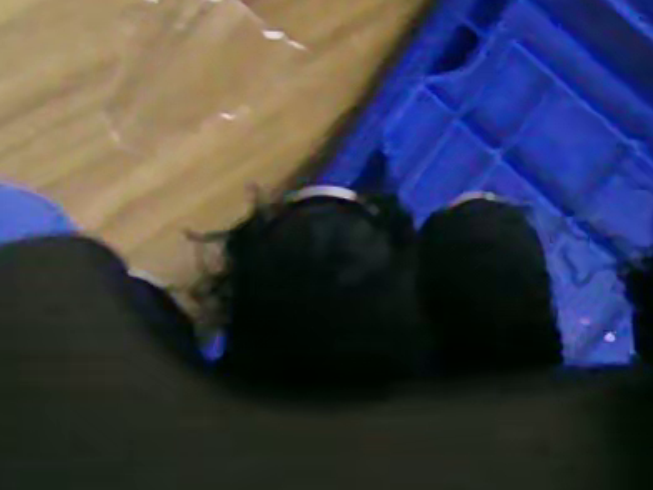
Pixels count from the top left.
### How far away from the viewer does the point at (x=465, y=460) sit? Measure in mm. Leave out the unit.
74

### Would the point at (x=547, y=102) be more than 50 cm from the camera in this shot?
nope

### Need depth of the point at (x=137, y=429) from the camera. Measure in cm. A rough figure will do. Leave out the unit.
8

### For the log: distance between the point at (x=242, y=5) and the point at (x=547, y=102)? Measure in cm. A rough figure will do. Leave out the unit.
9

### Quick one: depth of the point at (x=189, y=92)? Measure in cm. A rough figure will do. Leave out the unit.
26

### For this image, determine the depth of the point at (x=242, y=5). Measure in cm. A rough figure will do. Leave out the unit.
25

